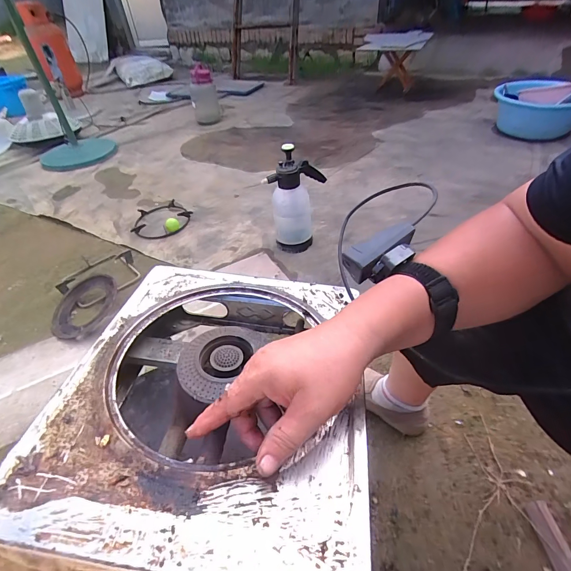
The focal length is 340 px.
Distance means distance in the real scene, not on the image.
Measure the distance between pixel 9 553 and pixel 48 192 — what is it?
70.94 inches

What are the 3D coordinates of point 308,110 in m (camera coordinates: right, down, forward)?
(0.137, -1.025, 1.984)

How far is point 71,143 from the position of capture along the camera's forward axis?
1.927 meters

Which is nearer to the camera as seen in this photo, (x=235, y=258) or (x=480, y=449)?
(x=480, y=449)

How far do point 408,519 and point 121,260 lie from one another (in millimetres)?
1108

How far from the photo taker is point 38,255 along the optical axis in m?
1.284

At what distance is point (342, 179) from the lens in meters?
1.423

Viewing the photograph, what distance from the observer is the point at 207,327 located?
0.505 metres

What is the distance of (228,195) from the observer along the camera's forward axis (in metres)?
1.491

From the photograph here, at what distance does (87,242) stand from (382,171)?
1.205 metres

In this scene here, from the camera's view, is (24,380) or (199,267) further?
(199,267)

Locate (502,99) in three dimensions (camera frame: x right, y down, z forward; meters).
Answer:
(0.993, -0.852, 1.546)

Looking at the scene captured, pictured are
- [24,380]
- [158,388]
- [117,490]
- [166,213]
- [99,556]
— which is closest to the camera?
[99,556]

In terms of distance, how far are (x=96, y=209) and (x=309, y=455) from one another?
1.551m

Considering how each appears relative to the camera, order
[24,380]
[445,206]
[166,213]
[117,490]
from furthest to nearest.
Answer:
[166,213]
[445,206]
[24,380]
[117,490]

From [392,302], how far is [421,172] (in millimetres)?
1304

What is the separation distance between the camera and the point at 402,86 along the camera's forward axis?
82.92 inches

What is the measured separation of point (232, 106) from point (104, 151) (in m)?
0.846

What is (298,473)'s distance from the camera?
0.269 metres

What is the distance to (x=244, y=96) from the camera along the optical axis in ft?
7.836

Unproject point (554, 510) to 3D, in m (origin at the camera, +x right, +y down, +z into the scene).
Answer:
(0.473, 0.395, 0.587)

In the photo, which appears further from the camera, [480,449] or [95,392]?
[480,449]

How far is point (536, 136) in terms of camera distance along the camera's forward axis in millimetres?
1514
